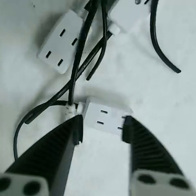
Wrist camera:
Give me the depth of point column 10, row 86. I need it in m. about 0.180 m
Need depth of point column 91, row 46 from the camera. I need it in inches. about 7.0 in
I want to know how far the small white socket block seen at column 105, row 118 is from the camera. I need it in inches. about 7.2 in
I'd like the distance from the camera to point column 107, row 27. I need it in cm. about 16.3 cm
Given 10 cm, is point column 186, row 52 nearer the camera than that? no
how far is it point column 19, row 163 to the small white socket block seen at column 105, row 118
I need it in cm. about 10.8 cm
